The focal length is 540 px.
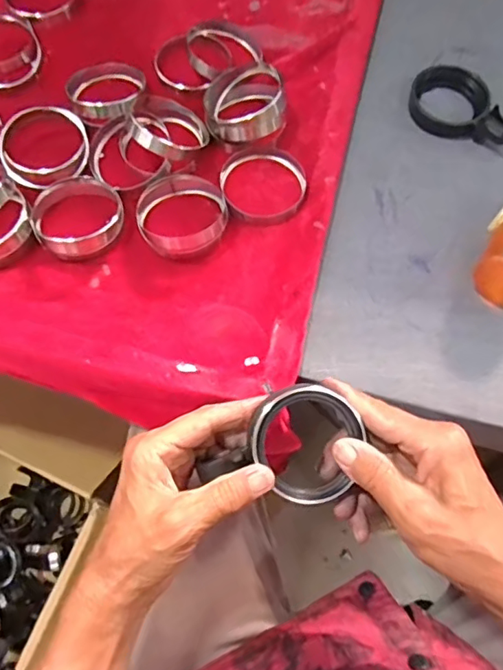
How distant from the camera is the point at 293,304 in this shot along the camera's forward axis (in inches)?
16.42

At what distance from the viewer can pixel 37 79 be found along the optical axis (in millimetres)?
503

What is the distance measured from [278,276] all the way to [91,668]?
287 millimetres

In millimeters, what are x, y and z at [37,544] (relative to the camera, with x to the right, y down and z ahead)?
(-378, 369, 951)

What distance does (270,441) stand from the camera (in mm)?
465

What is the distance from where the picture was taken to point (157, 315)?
41.6 centimetres

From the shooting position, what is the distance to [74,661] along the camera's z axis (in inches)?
11.68

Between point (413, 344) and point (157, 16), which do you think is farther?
point (157, 16)

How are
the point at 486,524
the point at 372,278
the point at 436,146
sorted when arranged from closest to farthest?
the point at 486,524, the point at 372,278, the point at 436,146

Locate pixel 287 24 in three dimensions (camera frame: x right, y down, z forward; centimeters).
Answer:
(3.6, -31.1, 53.9)

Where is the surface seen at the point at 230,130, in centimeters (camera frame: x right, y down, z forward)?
(-1.8, -17.6, 46.1)

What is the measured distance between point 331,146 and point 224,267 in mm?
152

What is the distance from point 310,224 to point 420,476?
226 millimetres

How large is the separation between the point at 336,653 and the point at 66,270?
1.155 feet

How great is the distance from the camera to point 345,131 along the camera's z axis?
0.486m

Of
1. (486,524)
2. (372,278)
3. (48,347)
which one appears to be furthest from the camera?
(372,278)

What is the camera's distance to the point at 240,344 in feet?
1.337

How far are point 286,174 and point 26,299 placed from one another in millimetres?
239

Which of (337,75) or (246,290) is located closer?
(246,290)

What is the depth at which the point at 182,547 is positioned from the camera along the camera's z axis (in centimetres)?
30.0

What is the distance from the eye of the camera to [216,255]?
43.7 centimetres

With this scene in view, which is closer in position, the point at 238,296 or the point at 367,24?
the point at 238,296

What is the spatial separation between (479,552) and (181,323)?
9.85 inches
